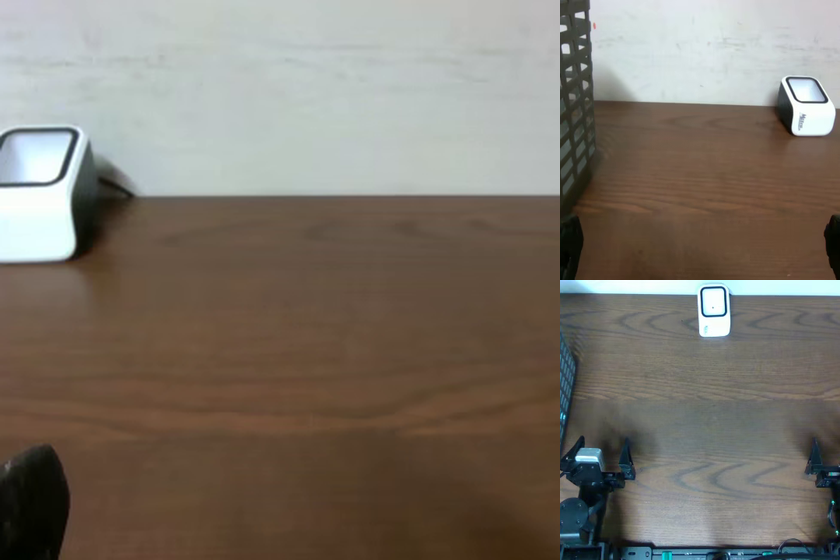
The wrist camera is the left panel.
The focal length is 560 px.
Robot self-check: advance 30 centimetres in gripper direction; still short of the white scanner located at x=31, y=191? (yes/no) yes
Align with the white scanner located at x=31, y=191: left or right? left
